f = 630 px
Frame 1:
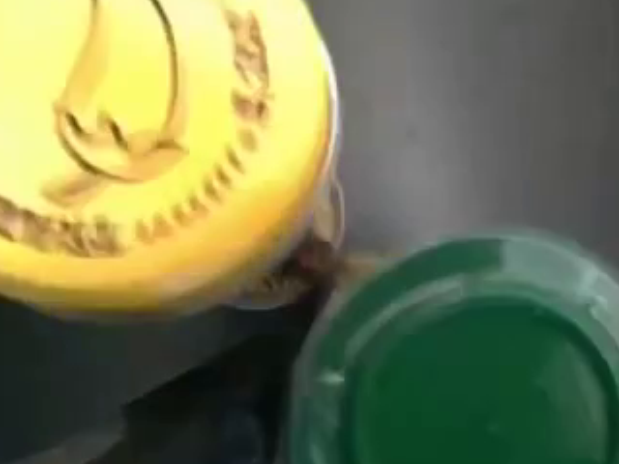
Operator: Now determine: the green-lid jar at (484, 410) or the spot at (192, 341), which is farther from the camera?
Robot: The spot at (192, 341).
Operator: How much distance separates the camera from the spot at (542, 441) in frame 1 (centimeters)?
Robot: 6.6cm.
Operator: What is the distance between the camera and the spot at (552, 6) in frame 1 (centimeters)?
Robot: 18.6cm.
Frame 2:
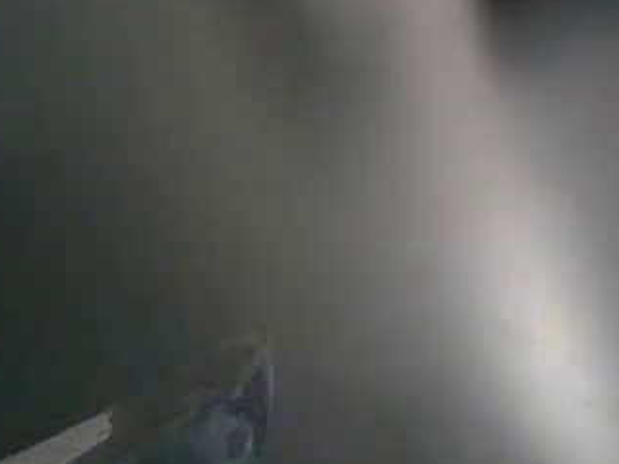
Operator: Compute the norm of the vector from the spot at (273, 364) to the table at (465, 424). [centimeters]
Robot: 8.4cm.
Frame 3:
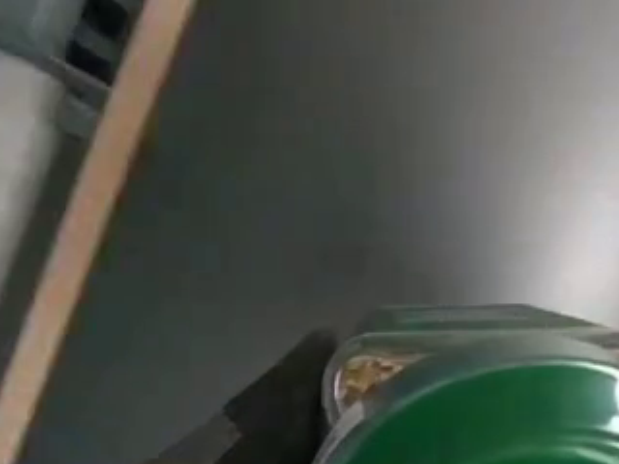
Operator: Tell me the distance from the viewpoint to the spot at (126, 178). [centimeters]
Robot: 24.5cm.
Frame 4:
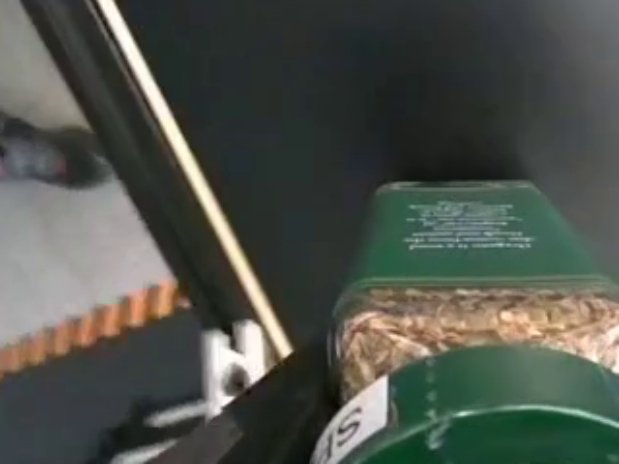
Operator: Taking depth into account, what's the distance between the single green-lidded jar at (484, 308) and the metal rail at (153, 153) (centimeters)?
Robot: 13.3cm.
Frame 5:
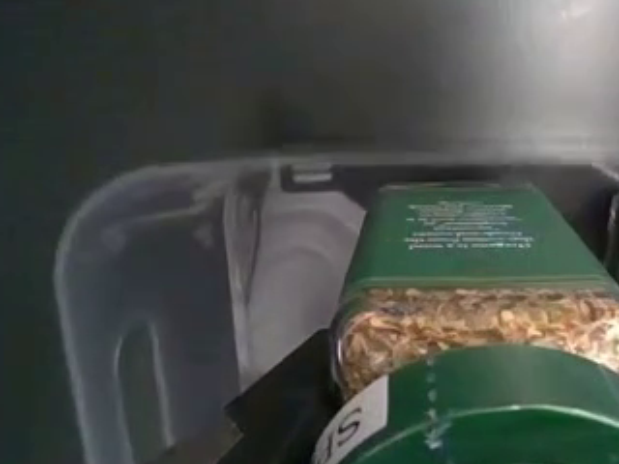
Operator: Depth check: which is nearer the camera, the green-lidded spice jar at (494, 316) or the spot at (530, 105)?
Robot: The green-lidded spice jar at (494, 316).
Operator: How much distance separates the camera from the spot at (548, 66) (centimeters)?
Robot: 17.9cm.
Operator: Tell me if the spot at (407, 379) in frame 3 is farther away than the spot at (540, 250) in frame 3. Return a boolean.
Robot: False
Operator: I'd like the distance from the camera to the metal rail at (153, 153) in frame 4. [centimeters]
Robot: 19.1cm.
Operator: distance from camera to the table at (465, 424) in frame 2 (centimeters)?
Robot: 24.5cm.
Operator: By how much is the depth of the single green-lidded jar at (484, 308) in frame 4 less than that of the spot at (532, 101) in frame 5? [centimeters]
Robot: 10.2cm.
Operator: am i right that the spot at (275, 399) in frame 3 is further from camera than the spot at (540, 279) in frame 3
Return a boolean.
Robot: False
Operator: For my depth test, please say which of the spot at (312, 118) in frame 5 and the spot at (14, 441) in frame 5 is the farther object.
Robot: The spot at (14, 441) in frame 5.
